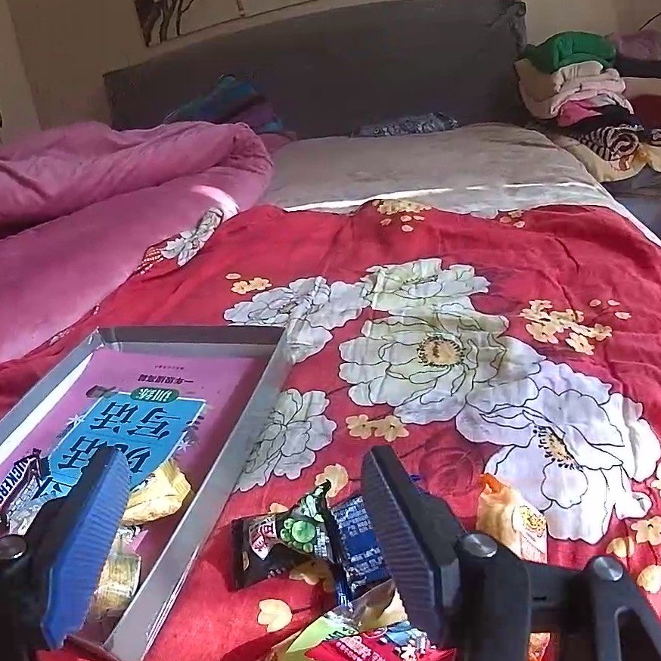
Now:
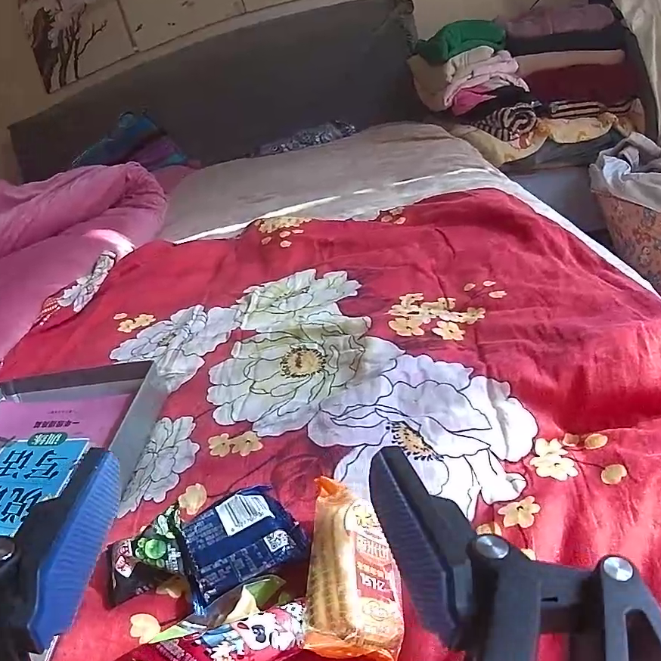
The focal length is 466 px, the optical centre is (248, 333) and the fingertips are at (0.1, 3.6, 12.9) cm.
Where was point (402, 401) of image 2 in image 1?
[547, 407]
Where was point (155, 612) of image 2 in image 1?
[287, 599]
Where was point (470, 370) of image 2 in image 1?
[608, 386]
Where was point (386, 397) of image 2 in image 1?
[532, 400]
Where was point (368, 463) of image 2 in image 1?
[516, 464]
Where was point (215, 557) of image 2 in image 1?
[368, 546]
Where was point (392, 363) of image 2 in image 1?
[535, 367]
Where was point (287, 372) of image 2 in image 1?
[425, 360]
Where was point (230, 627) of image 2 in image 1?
[406, 624]
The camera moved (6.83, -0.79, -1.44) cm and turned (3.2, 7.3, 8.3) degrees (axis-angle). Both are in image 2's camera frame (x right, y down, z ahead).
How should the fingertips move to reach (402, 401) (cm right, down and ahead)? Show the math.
In image 1: (547, 407)
Lens distortion: too large to triangulate
Depth by eye: about 29.7 cm
Right of the camera: about 10.3 cm
Down from the camera: about 4.6 cm
Offset = (right, down, depth) - fingertips = (10.3, 4.6, 29.7) - (0.1, 3.6, 12.9) = (10.2, 1.0, 16.8) cm
Between the fingers? no
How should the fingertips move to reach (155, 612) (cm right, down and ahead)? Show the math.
In image 1: (287, 599)
Lens distortion: too large to triangulate
Depth by eye: about 22.8 cm
Right of the camera: about -5.3 cm
Down from the camera: about 16.0 cm
Offset = (right, down, depth) - fingertips = (-5.3, 16.0, 22.8) - (0.1, 3.6, 12.9) = (-5.4, 12.4, 9.9) cm
Between the fingers? no
